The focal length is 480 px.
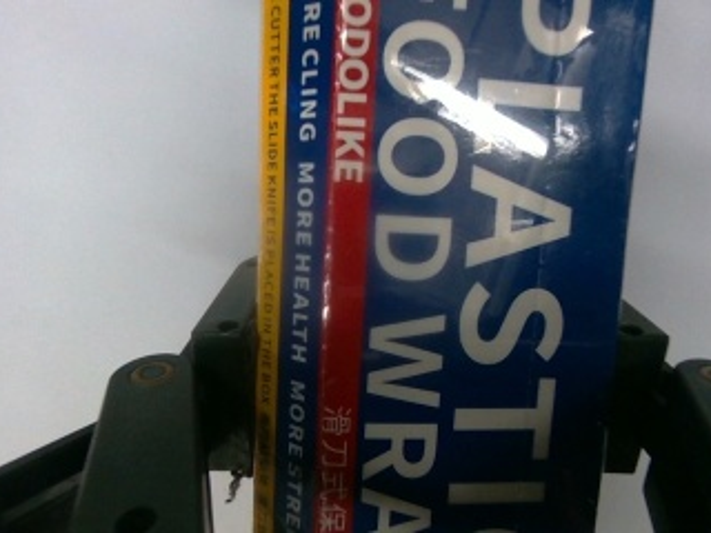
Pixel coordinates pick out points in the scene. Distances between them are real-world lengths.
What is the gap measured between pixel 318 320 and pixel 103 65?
9.5 cm

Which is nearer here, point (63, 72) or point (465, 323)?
point (465, 323)

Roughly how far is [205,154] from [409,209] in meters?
0.072

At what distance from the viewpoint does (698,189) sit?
11.3 cm

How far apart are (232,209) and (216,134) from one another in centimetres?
1.9

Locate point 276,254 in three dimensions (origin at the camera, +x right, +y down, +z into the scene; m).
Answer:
(-0.011, -0.002, 0.070)

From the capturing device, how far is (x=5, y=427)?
0.133 meters

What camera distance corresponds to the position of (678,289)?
4.56 inches

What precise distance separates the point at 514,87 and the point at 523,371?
40mm

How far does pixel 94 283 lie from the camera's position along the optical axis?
0.126 meters

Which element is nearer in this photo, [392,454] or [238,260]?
[392,454]

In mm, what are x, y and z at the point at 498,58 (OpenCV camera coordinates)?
(19, -28, 65)

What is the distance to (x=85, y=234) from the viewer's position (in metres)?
0.125

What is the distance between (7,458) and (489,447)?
13.5cm

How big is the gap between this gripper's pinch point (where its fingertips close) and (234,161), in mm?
51

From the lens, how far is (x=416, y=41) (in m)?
0.065

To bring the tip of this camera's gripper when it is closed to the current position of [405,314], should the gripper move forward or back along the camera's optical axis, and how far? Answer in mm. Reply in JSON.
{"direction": "back", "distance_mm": 43}

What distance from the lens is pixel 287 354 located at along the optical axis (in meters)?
0.072

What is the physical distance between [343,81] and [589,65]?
0.033 m

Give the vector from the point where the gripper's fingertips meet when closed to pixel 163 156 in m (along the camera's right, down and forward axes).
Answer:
(-0.057, -0.034, 0.008)

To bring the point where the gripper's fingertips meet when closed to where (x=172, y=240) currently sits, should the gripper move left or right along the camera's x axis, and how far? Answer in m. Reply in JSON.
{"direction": "left", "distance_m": 0.056}

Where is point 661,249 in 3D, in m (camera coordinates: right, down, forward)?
(0.073, -0.004, 0.115)

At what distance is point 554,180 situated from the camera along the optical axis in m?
0.067

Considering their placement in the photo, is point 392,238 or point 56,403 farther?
point 56,403

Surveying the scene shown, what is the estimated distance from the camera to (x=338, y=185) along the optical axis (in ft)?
0.219
